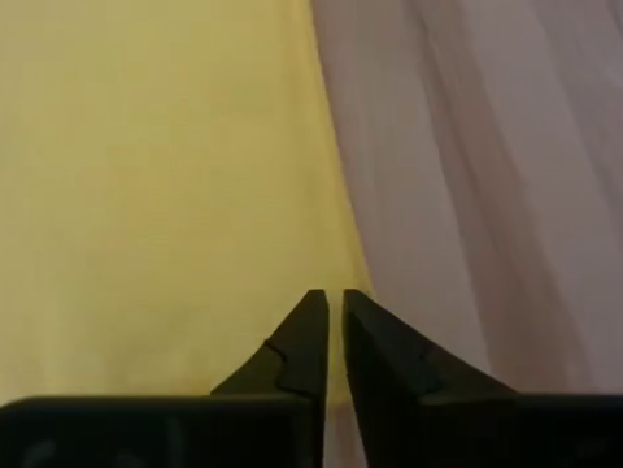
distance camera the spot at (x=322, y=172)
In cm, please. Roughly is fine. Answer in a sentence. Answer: Along the camera's viewing axis, the spot at (x=322, y=172) is 14 centimetres out.
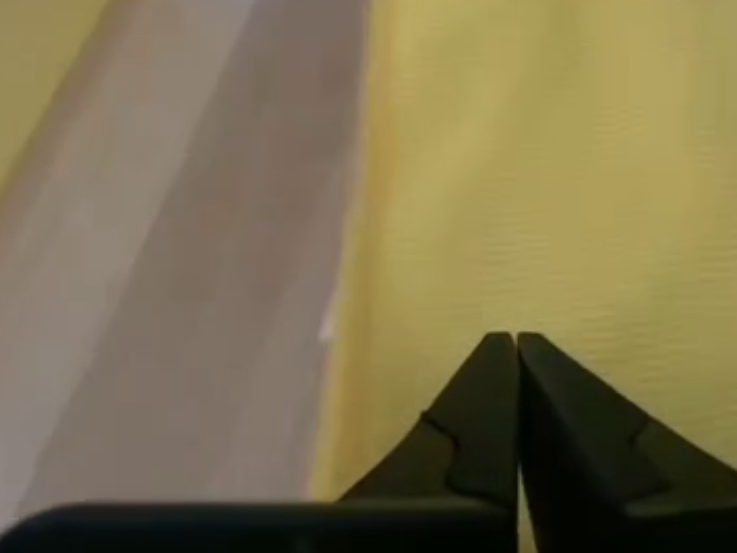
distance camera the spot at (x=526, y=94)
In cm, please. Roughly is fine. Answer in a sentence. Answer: Along the camera's viewing axis, the spot at (x=526, y=94) is 14 centimetres out.
